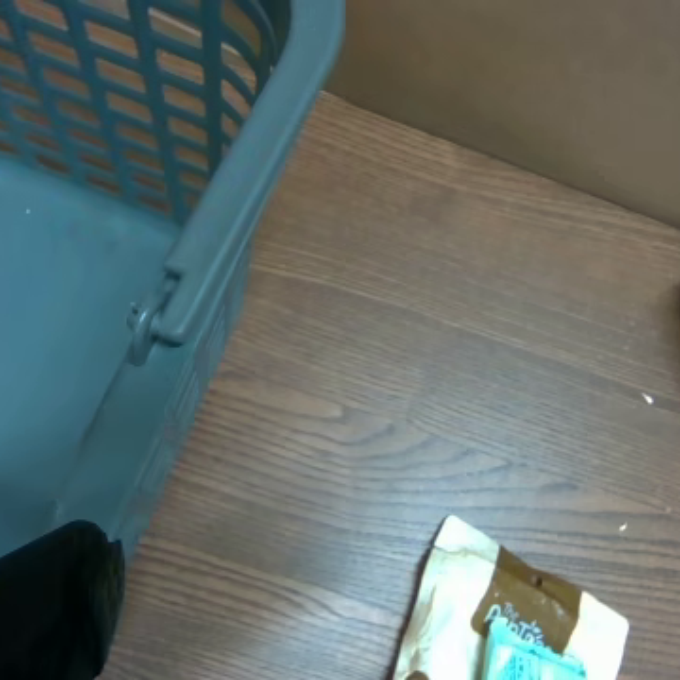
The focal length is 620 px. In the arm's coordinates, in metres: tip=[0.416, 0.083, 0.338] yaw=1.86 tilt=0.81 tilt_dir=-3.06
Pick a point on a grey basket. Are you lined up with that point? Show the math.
Grey basket: at (48, 140)
Going straight down, the gripper lands at: (297, 552)
Error right in the picture: about -0.177 m
Error up in the picture: about 0.245 m
Picture right, in the arm's axes = (cos(yaw), sin(yaw)) = (cos(1.86), sin(1.86)) = (-0.285, 0.958)
Picture up, in the arm's axes = (-sin(yaw), cos(yaw)) = (-0.958, -0.285)
Move = error right * picture right + error up * picture up = -0.177 * (-0.285, 0.958) + 0.245 * (-0.958, -0.285) = (-0.184, -0.239) m
Target = tip + move = (0.416, 0.083) + (-0.184, -0.239) = (0.232, -0.156) m
Length of the move = sqrt((-0.184)^2 + (-0.239)^2) = 0.302 m
Lined up (within 0.02 m)? 0.302 >= 0.02, so no
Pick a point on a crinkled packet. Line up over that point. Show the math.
Crinkled packet: at (478, 586)
Going straight down, the gripper lands at: (297, 552)
Error right in the picture: about 0.122 m
Error up in the picture: about -0.022 m
Picture right, in the arm's axes = (cos(yaw), sin(yaw)) = (cos(1.86), sin(1.86)) = (-0.285, 0.958)
Picture up, in the arm's axes = (-sin(yaw), cos(yaw)) = (-0.958, -0.285)
Move = error right * picture right + error up * picture up = 0.122 * (-0.285, 0.958) + (-0.022) * (-0.958, -0.285) = (-0.014, 0.123) m
Target = tip + move = (0.416, 0.083) + (-0.014, 0.123) = (0.402, 0.206) m
Length of the move = sqrt((-0.014)^2 + 0.123^2) = 0.124 m
Lined up already (within 0.02 m)? 0.124 >= 0.02, so no
